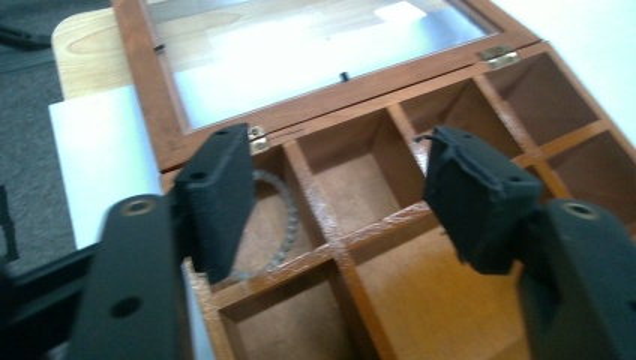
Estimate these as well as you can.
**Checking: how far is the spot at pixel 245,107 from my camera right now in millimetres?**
229 mm

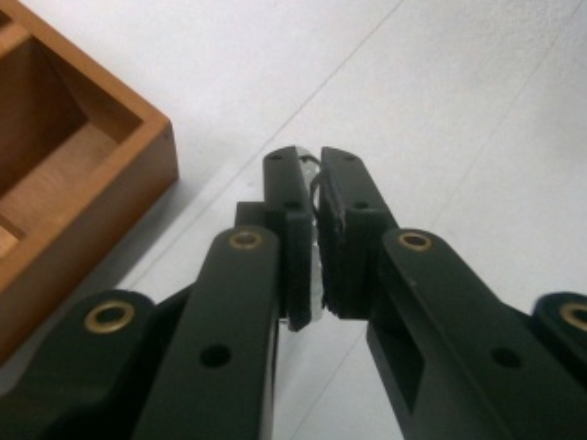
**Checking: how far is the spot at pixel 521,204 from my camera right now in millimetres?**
221 mm

